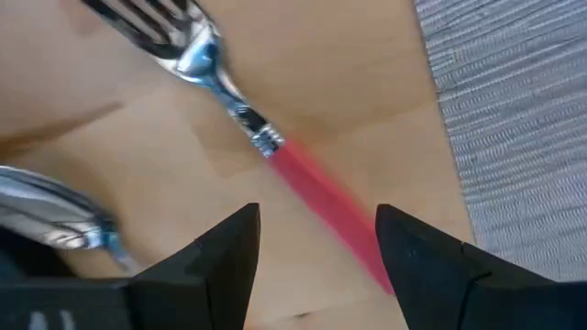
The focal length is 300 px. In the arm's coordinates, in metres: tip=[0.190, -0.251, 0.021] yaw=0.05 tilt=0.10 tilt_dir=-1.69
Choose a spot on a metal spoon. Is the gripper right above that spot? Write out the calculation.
Metal spoon: pixel (55, 215)
Going straight down, the gripper lands at: (318, 175)
Gap right in the picture ≈ -0.138 m
Gap up in the picture ≈ -0.025 m
Picture right, in the arm's axes = (cos(yaw), sin(yaw)) = (cos(0.05), sin(0.05)) = (0.999, 0.050)
Picture up, in the arm's axes = (-sin(yaw), cos(yaw)) = (-0.050, 0.999)
Move = gap right × picture right + gap up × picture up = -0.138 × (0.999, 0.050) + (-0.025) × (-0.050, 0.999) = (-0.137, -0.032) m
New position = tip + move = (0.190, -0.251) + (-0.137, -0.032) = (0.053, -0.283) m
Distance to move = √((-0.137)² + (-0.032)²) = 0.141 m
Lined up (within 0.02 m)? 0.141 ≥ 0.02, so no
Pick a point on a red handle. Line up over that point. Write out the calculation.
Red handle: pixel (315, 198)
Going straight down, the gripper lands at: (318, 175)
Gap right in the picture ≈ -0.002 m
Gap up in the picture ≈ -0.013 m
Picture right, in the arm's axes = (cos(yaw), sin(yaw)) = (cos(0.05), sin(0.05)) = (0.999, 0.050)
Picture up, in the arm's axes = (-sin(yaw), cos(yaw)) = (-0.050, 0.999)
Move = gap right × picture right + gap up × picture up = -0.002 × (0.999, 0.050) + (-0.013) × (-0.050, 0.999) = (-0.001, -0.013) m
New position = tip + move = (0.190, -0.251) + (-0.001, -0.013) = (0.189, -0.264) m
Distance to move = √((-0.001)² + (-0.013)²) = 0.013 m
Lined up already (within 0.02 m)? 0.013 < 0.02, so yes
